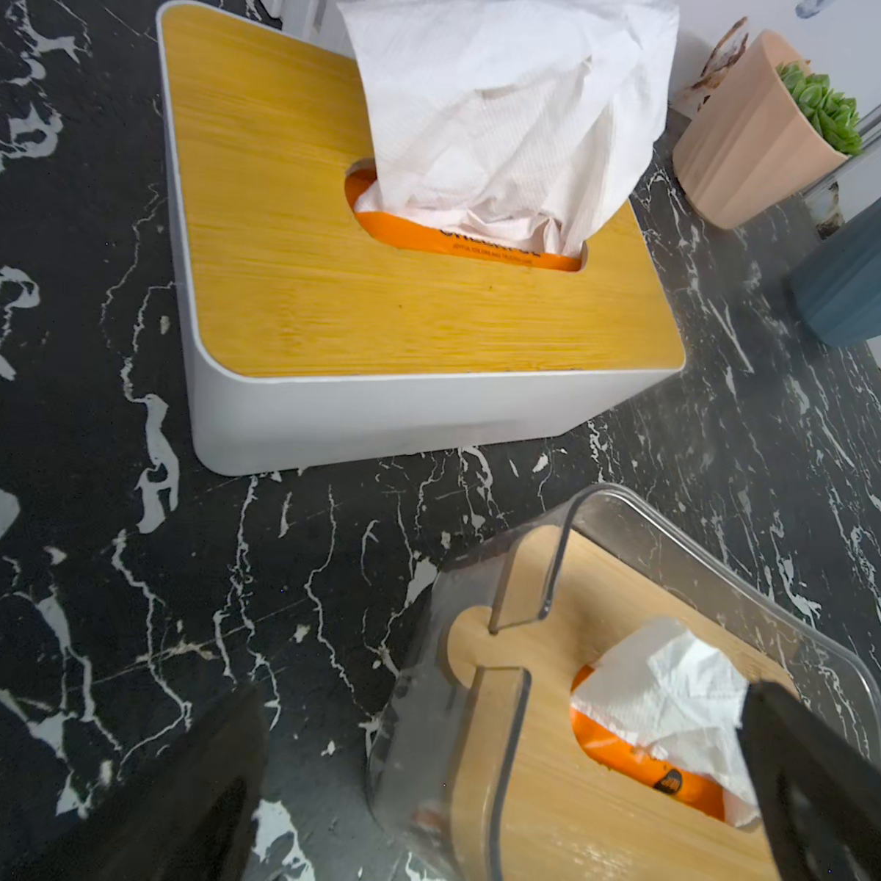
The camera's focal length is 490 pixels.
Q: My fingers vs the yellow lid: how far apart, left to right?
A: Left by 58 mm.
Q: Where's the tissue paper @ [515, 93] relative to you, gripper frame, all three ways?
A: Right by 1 mm, then up by 107 mm, then forward by 127 mm.
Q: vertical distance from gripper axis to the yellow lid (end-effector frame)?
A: Up by 54 mm.
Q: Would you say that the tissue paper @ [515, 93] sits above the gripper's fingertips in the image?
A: Yes.
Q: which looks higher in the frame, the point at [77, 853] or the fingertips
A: The fingertips.
